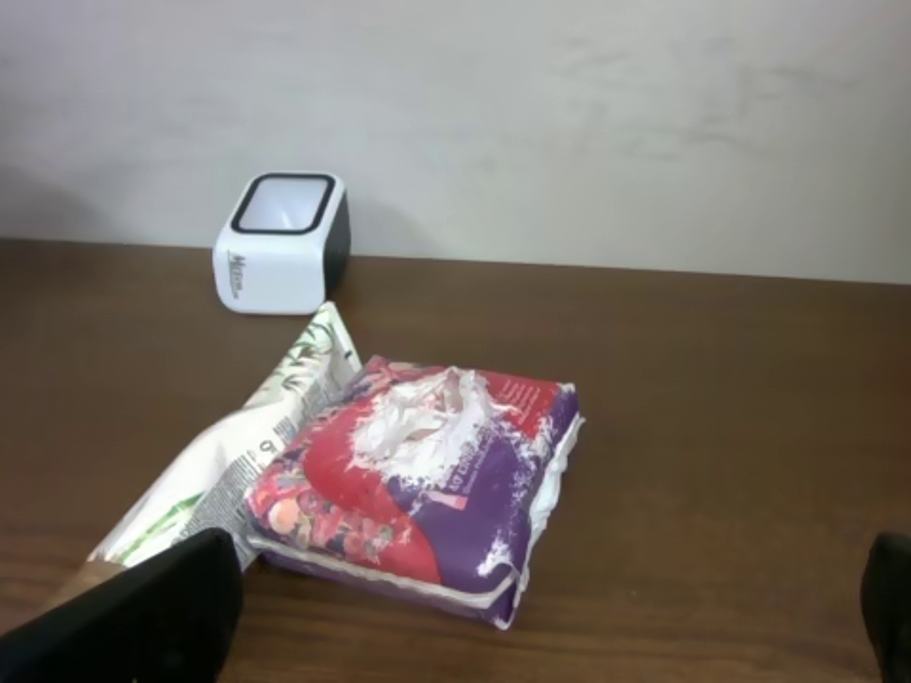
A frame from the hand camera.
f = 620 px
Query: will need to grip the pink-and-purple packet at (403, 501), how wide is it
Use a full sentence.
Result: The estimated width of the pink-and-purple packet at (403, 501) is 12.5 cm.
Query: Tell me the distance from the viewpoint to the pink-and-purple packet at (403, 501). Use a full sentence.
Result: The distance from the camera to the pink-and-purple packet at (403, 501) is 26.0 cm.
